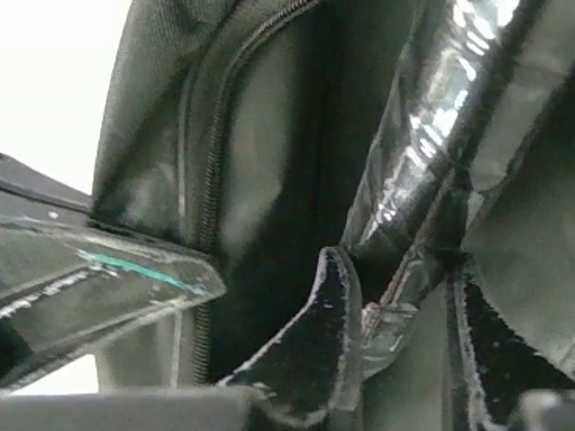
Measured from the camera, the spot at pixel column 327, row 324 is 102 mm away.
The distance between the lens and the spot at pixel column 280, row 102 is 168 mm.
The picture puts the spot at pixel column 183, row 161 at a depth of 187 mm.
The segment joining the spot at pixel column 408, row 252 and the spot at pixel column 230, row 39 has a length of 62 mm.
The spot at pixel column 408, row 252 sits 127 mm from the camera.
The camera sees the spot at pixel column 230, row 39 at a depth of 150 mm.
The z-distance from the camera to the spot at pixel column 16, row 210 is 209 mm.
